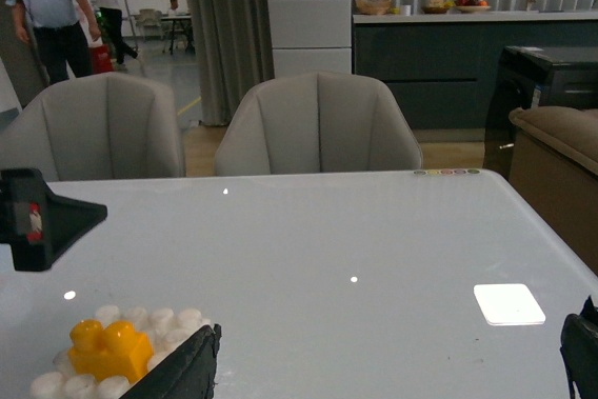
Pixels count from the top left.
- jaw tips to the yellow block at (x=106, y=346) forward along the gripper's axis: 20.3cm.
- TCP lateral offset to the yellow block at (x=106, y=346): 22.1cm left.
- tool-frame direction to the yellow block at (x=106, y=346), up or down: Down.
